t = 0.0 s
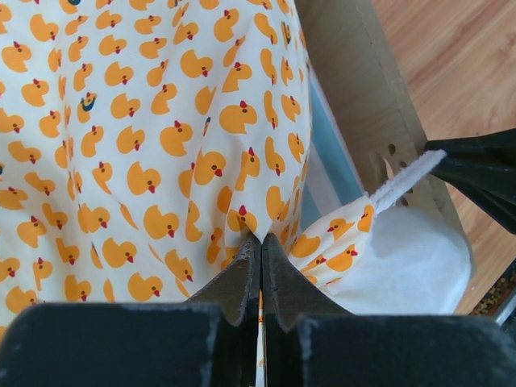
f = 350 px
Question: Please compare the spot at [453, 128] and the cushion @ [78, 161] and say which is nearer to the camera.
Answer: cushion @ [78, 161]

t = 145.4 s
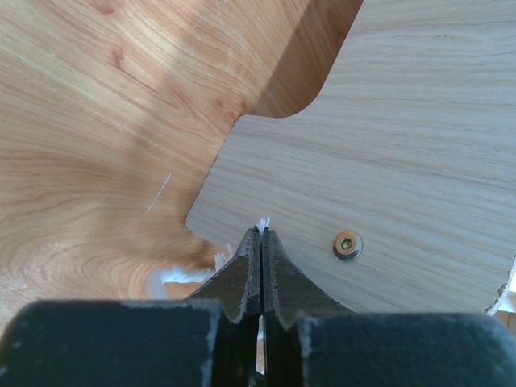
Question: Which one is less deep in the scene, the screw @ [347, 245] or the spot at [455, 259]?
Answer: spot at [455, 259]

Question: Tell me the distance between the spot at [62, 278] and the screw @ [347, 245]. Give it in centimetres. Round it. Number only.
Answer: 13

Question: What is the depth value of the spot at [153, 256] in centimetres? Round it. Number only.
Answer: 19

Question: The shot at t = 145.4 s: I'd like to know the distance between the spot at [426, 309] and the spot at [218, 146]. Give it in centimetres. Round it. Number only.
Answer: 14

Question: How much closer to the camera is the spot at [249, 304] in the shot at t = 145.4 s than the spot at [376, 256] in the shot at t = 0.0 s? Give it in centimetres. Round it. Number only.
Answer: 12

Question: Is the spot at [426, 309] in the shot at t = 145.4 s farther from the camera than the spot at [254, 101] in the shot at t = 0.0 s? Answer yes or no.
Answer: No

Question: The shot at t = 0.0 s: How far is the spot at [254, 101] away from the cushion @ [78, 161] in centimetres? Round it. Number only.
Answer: 12

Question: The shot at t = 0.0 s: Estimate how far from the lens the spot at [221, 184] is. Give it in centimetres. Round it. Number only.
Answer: 15

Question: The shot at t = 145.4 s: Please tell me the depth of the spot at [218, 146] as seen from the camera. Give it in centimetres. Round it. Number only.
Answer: 20

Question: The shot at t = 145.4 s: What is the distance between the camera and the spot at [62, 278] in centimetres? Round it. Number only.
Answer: 16

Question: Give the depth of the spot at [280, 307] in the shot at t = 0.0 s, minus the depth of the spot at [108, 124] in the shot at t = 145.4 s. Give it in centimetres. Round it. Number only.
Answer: -8

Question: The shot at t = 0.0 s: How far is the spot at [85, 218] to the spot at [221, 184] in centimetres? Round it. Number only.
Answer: 11

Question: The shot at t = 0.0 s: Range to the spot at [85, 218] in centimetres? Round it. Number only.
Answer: 22

